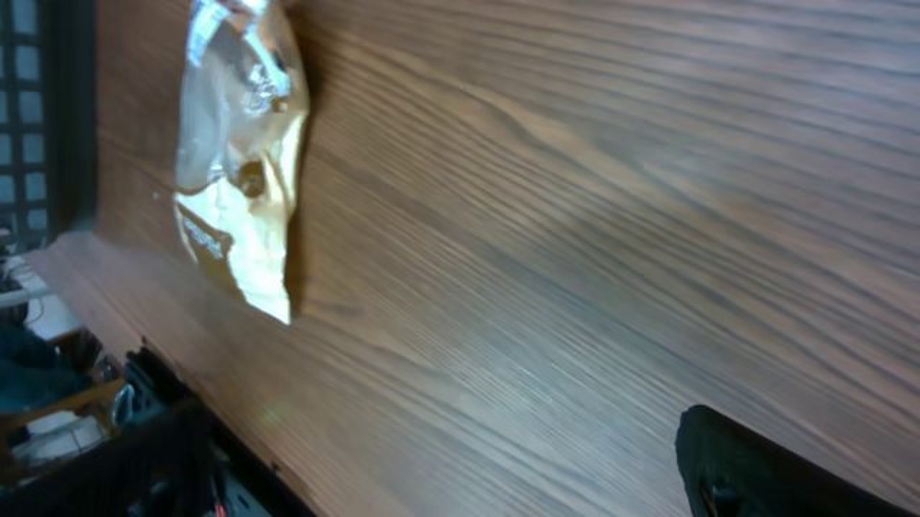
To face the packet at (245, 106) head-on, the hand should translate 12.9cm to the left and 3.7cm up.
The forward distance from the fingertips along the tool axis to the packet at (245, 106) is 21.9cm.
